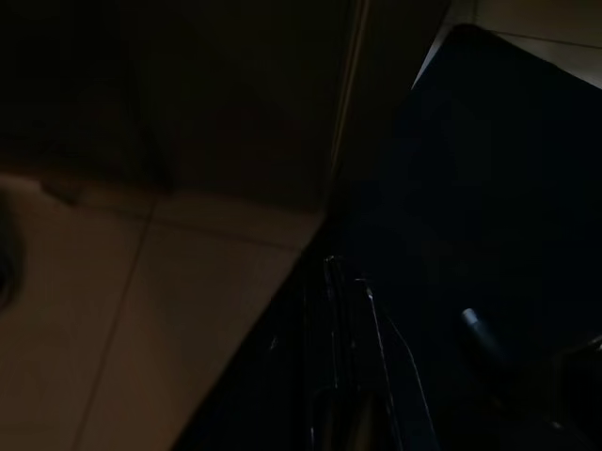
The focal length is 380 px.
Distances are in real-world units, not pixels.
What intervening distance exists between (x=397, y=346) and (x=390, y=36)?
0.913 ft

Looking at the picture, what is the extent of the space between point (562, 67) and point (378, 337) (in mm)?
1038

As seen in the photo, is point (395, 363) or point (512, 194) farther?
point (512, 194)

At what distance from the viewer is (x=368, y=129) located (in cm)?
42.4

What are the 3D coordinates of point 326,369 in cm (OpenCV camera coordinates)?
(0.4, 2.6, 6.9)

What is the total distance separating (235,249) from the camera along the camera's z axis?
31.05 inches

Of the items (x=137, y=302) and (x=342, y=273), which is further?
(x=137, y=302)

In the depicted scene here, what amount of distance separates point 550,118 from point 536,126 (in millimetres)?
38

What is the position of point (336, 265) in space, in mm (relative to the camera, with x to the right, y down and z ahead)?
(8, 10, 94)

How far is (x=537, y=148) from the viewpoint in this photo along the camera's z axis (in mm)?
824

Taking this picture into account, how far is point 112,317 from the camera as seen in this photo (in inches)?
29.00

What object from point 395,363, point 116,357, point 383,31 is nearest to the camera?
point 395,363

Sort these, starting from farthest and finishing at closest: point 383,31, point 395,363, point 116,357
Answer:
1. point 116,357
2. point 383,31
3. point 395,363

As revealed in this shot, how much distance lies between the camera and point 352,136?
44.5 cm

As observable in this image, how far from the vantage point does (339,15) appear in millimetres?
280

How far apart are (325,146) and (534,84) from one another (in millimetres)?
655

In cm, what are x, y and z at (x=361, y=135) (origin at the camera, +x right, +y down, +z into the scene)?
(6.4, -10.3, 44.0)

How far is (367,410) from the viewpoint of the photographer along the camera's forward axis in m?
0.064

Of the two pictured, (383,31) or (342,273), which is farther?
(383,31)

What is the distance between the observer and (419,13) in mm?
264

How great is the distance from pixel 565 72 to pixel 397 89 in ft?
2.482

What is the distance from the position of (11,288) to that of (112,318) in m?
0.216

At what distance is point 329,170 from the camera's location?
1.786 ft
